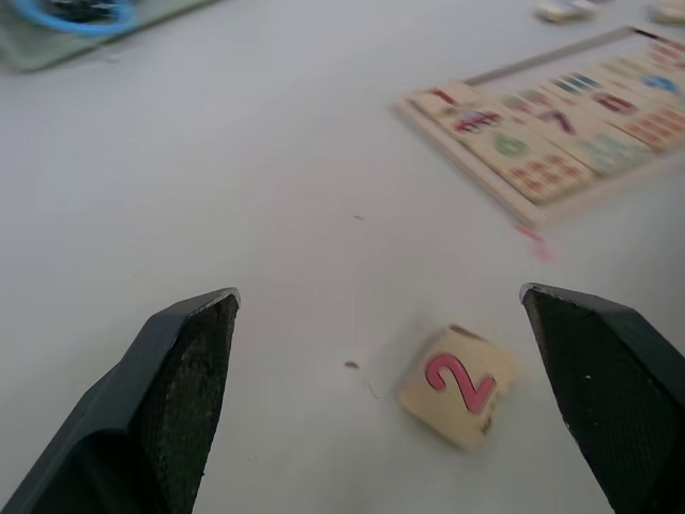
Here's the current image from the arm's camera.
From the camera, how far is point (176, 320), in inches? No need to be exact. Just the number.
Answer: 3
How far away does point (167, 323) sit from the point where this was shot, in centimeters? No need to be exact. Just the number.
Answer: 7
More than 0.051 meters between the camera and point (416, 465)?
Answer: Yes.
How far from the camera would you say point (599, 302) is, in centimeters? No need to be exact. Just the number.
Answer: 8
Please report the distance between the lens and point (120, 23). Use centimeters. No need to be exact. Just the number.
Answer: 36
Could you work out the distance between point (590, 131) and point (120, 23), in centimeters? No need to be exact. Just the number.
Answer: 38
